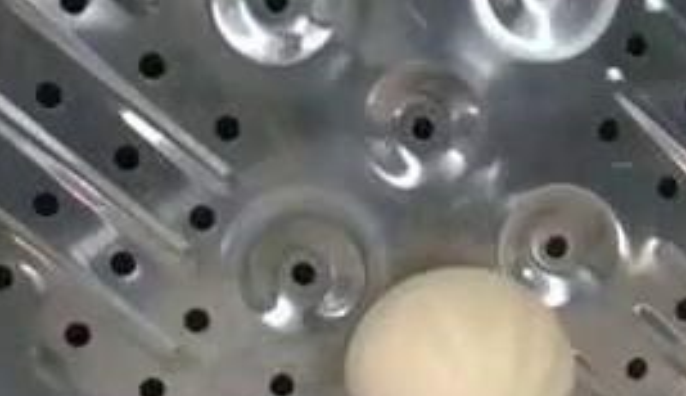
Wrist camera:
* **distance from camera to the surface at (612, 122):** 9.1 in
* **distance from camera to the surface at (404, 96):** 9.0 in
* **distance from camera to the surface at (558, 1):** 8.9 in
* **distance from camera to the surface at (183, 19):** 8.9 in
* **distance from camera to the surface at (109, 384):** 9.4 in
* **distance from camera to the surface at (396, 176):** 9.1 in
